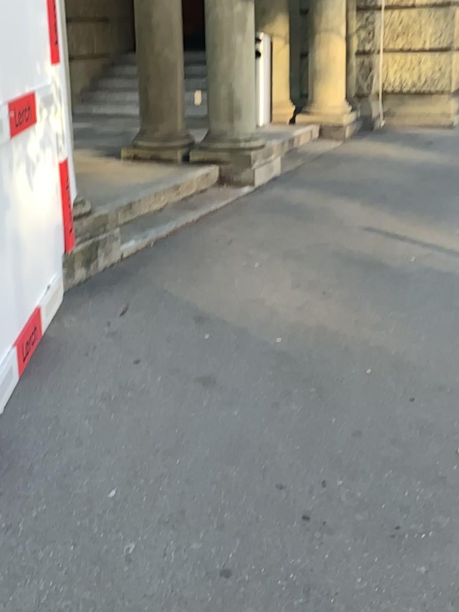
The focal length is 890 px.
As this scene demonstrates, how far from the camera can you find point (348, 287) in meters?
4.81

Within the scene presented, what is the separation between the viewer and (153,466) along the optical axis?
3.07m

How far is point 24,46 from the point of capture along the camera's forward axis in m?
3.94

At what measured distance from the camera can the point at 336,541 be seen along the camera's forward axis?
2.66m

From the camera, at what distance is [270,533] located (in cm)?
269

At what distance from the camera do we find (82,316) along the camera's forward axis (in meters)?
4.47

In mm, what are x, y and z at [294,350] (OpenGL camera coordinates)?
(291, -194, -4030)

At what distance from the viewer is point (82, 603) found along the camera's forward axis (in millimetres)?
2393

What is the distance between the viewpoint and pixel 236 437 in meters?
3.27

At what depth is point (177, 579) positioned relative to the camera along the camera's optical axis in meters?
2.49

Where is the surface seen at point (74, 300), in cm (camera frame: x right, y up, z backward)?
(-83, 3, -472)

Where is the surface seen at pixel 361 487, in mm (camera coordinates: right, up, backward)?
(421, -577, -2941)
